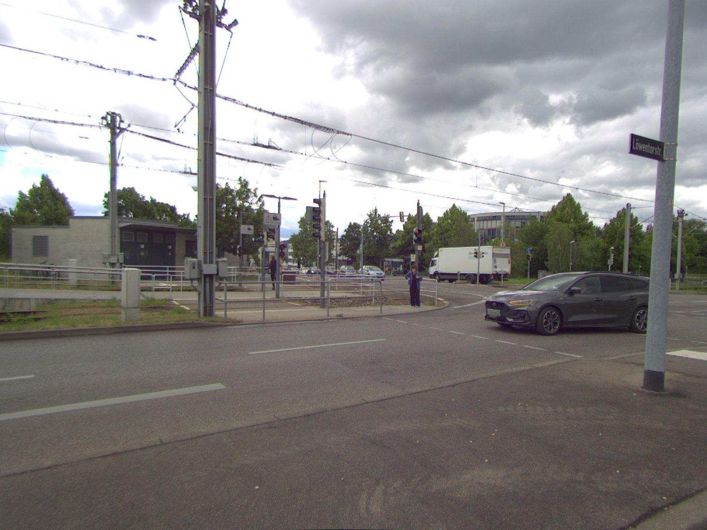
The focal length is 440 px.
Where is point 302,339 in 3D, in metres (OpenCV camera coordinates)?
(-0.99, 1.39, 8.44)

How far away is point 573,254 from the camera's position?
181 ft

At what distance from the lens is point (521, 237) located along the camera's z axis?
67.3m

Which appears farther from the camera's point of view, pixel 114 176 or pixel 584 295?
pixel 114 176

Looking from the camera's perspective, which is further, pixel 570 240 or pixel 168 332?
pixel 570 240

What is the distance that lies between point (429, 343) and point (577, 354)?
2.48 metres

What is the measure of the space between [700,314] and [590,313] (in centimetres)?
707

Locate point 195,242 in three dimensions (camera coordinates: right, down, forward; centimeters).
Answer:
(-403, -55, 1098)

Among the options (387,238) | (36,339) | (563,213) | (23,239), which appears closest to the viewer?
(36,339)

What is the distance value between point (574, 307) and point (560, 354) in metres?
3.96

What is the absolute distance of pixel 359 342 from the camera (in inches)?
331

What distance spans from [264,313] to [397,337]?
461 centimetres

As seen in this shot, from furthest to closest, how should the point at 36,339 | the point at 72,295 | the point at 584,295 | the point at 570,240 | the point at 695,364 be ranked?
the point at 570,240, the point at 72,295, the point at 584,295, the point at 36,339, the point at 695,364

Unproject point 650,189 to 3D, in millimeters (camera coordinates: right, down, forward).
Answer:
(3474, -853, 5183)

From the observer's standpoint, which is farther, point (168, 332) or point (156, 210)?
point (156, 210)

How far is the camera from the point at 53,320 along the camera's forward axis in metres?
9.21

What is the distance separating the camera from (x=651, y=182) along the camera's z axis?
5.03 meters

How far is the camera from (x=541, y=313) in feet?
33.7

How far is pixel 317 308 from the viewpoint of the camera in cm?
1367

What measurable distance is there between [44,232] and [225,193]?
38.2 ft

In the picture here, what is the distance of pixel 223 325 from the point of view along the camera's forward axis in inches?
399

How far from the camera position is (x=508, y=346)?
8.27 m

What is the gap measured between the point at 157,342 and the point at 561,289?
29.4 ft
